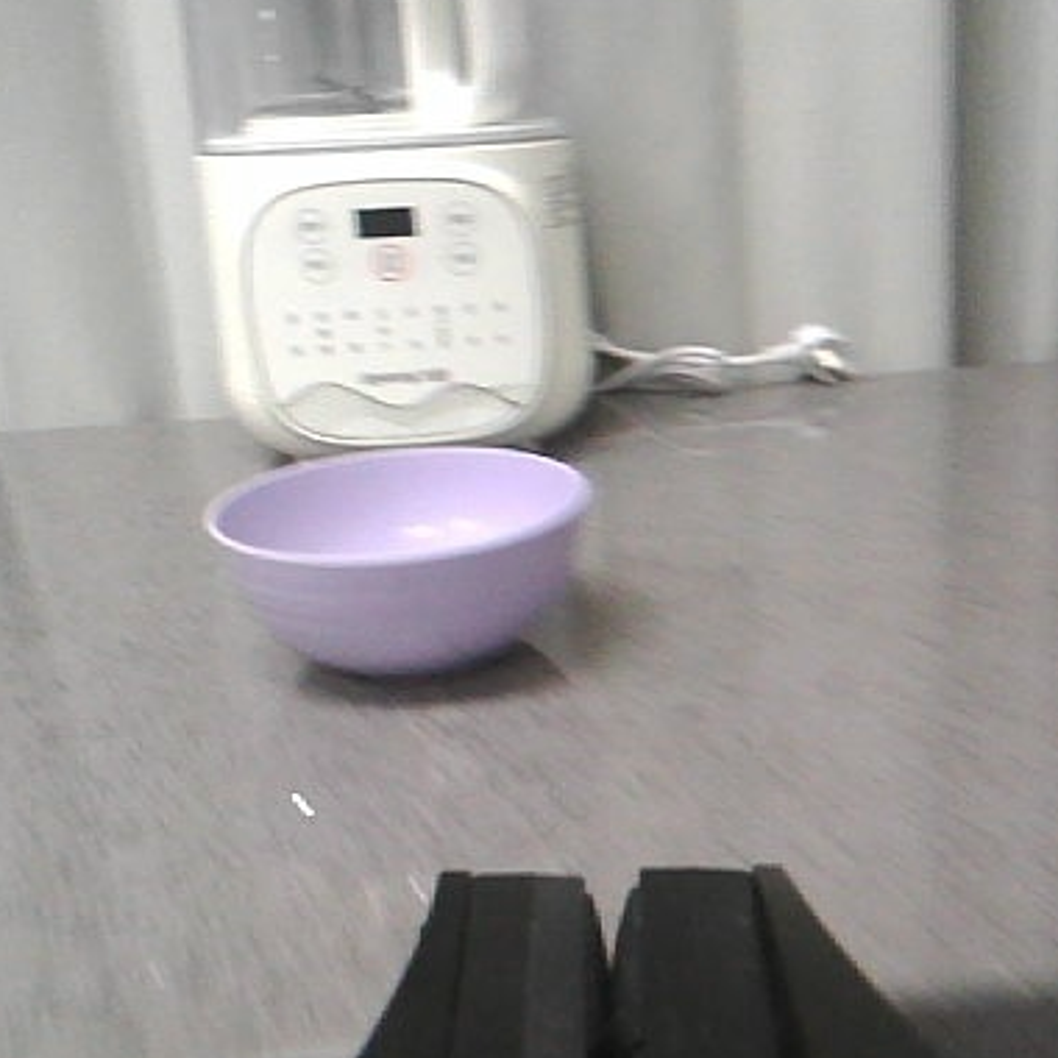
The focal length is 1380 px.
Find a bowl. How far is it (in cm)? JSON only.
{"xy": [396, 563], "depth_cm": 43.2}
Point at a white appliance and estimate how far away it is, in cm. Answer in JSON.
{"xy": [396, 243], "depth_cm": 69.0}
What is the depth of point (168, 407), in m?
0.904
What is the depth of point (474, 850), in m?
0.373
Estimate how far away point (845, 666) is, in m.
0.476
